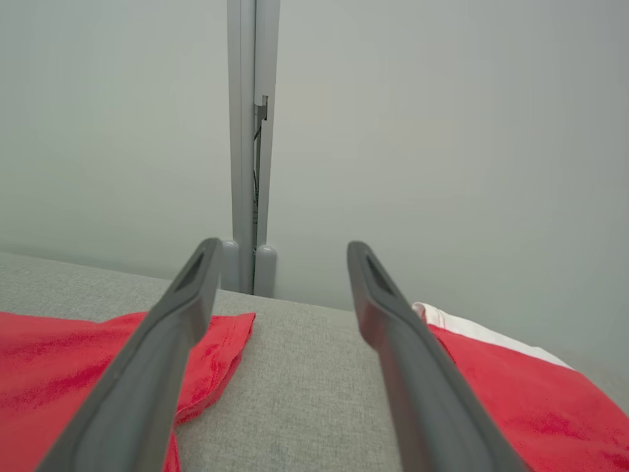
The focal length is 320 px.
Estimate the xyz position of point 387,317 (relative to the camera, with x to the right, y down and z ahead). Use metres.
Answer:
(0.017, 0.020, 0.080)

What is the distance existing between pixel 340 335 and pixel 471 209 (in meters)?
0.320

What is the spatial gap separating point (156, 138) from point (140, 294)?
0.896 feet

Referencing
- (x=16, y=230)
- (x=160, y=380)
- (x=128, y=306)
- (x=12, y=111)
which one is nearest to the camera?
(x=160, y=380)

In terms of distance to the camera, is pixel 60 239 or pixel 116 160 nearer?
pixel 116 160

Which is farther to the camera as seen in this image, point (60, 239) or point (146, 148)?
point (60, 239)

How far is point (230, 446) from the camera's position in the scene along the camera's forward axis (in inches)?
7.61

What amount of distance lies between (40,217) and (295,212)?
0.495 meters

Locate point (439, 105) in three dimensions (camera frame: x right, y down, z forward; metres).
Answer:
(0.161, -0.169, 0.424)

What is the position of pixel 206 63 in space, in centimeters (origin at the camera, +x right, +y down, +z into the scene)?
(-14.5, -23.2, 41.3)

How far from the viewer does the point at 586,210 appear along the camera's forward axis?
0.484m

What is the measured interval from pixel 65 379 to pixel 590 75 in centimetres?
61.2

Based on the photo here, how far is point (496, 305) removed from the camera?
0.591 m

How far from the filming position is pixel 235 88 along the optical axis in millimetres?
430

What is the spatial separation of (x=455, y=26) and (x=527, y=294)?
1.449 ft

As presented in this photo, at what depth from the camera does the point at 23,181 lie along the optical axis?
522 mm

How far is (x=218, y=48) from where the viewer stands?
404 mm

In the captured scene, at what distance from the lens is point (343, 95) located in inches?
16.68

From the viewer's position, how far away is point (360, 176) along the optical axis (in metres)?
0.482

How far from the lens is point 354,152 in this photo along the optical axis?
0.463 m

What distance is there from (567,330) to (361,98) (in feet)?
1.844

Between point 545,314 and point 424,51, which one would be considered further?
point 545,314

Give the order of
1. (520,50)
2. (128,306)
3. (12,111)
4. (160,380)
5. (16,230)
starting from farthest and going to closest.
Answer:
(16,230) > (12,111) > (520,50) > (128,306) > (160,380)
